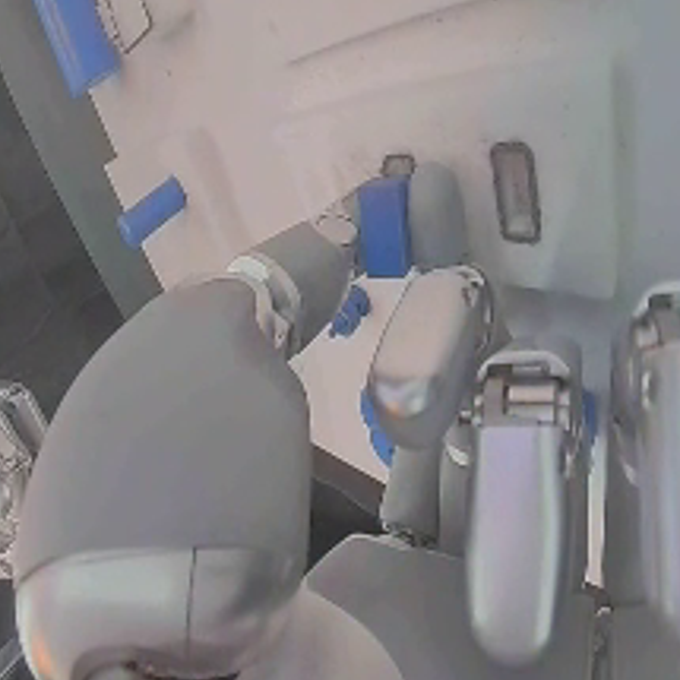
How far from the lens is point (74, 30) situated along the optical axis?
18.9 cm

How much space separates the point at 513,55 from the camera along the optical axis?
0.088 meters

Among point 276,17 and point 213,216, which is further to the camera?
point 213,216

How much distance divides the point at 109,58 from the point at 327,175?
0.165 metres

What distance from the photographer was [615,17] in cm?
6.8

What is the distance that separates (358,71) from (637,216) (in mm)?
86

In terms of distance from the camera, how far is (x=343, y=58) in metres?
0.122

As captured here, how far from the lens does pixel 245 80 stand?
6.16 inches

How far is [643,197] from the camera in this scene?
0.084 m

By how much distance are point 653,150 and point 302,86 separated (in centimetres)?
11.2

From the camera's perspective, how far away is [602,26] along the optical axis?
7.1 centimetres

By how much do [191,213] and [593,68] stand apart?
0.203 metres

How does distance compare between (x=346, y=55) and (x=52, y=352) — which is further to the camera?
(x=52, y=352)

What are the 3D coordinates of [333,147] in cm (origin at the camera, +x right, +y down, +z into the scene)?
(-0.2, -5.2, 13.9)

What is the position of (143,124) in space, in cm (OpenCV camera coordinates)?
(-12.2, -10.4, 23.6)

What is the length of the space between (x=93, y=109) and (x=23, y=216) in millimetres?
761

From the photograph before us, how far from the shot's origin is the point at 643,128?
3.00 inches

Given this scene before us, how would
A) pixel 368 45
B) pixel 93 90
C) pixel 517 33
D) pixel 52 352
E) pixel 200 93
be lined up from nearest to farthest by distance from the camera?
pixel 517 33, pixel 368 45, pixel 200 93, pixel 93 90, pixel 52 352

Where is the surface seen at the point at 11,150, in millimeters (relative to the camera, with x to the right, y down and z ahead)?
(-767, -333, 788)

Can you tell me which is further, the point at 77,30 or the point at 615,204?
the point at 77,30

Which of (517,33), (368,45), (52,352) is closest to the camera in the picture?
(517,33)

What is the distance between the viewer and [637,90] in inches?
2.87

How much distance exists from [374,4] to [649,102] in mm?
71
